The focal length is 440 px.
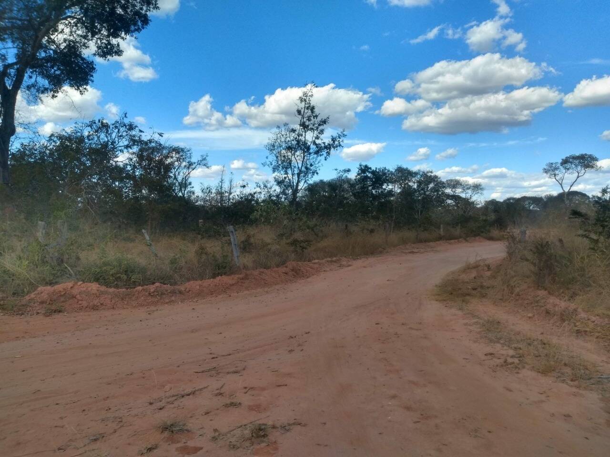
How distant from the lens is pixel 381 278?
12.2m

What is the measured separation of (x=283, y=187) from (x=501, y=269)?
14097 millimetres

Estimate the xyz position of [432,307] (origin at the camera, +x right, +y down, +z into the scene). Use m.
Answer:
(2.49, 1.56, 8.73)

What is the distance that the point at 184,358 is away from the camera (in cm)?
578

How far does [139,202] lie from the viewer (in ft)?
64.0

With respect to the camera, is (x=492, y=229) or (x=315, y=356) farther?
(x=492, y=229)

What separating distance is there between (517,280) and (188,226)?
50.2 feet

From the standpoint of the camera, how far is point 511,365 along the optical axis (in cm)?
536

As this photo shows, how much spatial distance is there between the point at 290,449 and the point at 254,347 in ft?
9.35

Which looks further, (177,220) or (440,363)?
(177,220)

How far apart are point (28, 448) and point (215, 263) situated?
8.21 metres

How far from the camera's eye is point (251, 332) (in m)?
7.11

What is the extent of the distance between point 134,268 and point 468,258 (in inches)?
423

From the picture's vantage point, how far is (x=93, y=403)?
436 centimetres

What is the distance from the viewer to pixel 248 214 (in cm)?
2150

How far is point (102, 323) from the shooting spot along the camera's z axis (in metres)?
7.67

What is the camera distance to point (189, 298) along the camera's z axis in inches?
384

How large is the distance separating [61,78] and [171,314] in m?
14.7

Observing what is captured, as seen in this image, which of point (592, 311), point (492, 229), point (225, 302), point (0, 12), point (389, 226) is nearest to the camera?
point (592, 311)

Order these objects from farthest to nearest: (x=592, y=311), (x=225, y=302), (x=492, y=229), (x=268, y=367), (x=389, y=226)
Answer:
(x=492, y=229), (x=389, y=226), (x=225, y=302), (x=592, y=311), (x=268, y=367)

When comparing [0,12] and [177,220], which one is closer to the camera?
[0,12]

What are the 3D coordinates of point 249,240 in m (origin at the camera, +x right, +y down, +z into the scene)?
(-1.82, 0.38, 14.47)

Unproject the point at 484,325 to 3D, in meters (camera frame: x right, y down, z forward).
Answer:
(2.92, 1.58, 7.25)
